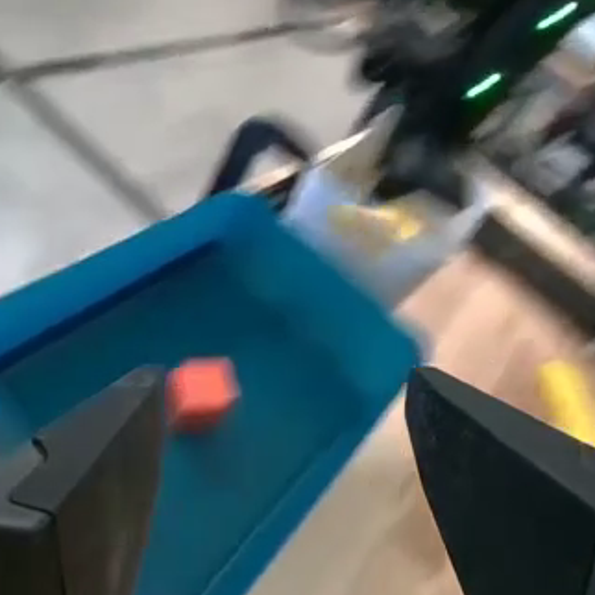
Query: Report the distance the red block located at x=204, y=387 lies ahead of the fingertips along the gripper's heading. In centimetres, please. Roughly is fine.
Result: 22 cm
Query: left shift needed to align gripper with the red block located at x=204, y=387? Yes or no?
Result: yes
